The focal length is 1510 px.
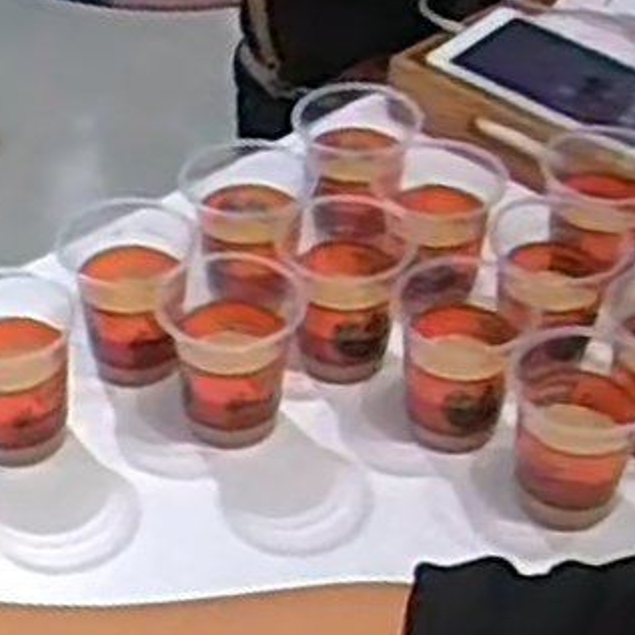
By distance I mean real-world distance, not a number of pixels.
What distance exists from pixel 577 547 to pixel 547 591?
1.440 feet

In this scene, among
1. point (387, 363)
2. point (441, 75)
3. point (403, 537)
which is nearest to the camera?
point (403, 537)

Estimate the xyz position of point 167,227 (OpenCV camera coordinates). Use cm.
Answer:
(-9.9, -5.9, 99.6)

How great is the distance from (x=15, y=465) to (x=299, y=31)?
2.888ft

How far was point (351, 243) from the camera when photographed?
1.00 meters

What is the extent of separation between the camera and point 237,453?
3.096 ft

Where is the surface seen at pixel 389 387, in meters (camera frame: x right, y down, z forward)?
(0.048, 0.047, 1.009)

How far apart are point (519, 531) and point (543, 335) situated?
0.12 metres

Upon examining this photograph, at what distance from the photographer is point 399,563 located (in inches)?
35.56

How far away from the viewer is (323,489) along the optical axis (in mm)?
935

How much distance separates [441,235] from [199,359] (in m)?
0.20

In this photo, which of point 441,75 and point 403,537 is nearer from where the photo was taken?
point 403,537

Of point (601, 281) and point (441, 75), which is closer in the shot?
point (601, 281)

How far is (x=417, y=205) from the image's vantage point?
104.8cm

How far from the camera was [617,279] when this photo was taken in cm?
94.8

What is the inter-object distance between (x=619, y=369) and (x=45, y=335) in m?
0.35

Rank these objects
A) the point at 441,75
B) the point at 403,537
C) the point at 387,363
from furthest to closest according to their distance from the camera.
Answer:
the point at 441,75, the point at 387,363, the point at 403,537

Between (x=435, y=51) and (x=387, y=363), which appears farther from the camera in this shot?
(x=435, y=51)

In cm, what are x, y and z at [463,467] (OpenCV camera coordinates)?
(9.2, 9.5, 95.0)

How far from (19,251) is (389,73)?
4.438 feet

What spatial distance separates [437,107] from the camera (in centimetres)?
117.8

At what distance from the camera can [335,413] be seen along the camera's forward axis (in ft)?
3.25

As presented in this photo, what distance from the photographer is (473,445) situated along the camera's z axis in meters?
0.96
